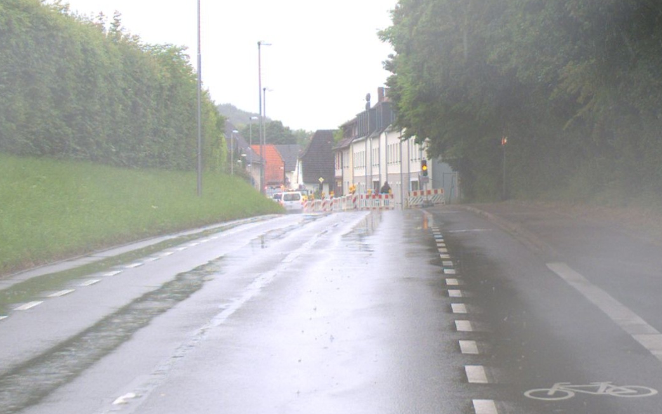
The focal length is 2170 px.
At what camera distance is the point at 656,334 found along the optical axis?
16981 mm

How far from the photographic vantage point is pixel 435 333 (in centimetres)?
1724

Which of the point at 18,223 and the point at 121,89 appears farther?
the point at 121,89

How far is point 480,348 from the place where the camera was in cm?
1593

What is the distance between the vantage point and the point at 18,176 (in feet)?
118

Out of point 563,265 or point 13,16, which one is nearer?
point 563,265

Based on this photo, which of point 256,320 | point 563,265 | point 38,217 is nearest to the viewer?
point 256,320

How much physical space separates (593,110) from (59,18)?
43.1 ft

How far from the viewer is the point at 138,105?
61.7m

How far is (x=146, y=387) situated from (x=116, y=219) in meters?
23.3

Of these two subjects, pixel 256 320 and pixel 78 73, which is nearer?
pixel 256 320

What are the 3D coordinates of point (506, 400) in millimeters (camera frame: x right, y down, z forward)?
(1030, 1125, 12725)

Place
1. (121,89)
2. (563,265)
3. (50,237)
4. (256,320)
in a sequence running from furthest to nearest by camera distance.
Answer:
1. (121,89)
2. (50,237)
3. (563,265)
4. (256,320)

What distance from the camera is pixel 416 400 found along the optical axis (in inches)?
502

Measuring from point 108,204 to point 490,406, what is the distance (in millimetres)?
26803

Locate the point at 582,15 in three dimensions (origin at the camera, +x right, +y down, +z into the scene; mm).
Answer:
(4571, -3447, 39330)

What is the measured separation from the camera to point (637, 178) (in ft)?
147

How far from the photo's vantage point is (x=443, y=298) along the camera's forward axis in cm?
2091

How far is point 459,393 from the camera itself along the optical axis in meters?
13.3

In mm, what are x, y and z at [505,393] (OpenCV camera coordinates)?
(1050, 1113, 13062)

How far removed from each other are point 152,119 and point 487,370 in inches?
2076

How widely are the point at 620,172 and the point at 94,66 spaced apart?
13.0 m

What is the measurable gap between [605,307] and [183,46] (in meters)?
57.6
